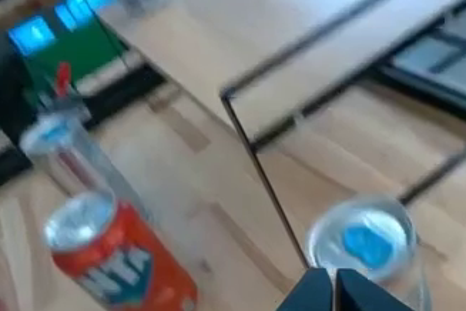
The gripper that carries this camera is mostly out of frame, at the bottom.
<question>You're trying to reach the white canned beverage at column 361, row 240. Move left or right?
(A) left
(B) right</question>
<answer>B</answer>
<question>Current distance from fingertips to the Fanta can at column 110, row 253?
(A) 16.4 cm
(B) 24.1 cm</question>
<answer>B</answer>
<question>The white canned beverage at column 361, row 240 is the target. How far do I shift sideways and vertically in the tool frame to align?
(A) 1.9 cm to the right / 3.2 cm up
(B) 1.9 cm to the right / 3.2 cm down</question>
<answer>B</answer>
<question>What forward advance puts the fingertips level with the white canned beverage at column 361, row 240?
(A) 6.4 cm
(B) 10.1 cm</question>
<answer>B</answer>
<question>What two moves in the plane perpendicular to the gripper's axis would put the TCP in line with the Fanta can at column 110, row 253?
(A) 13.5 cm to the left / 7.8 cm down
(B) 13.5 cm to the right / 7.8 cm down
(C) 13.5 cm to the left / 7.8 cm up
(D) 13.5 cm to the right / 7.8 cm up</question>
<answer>A</answer>
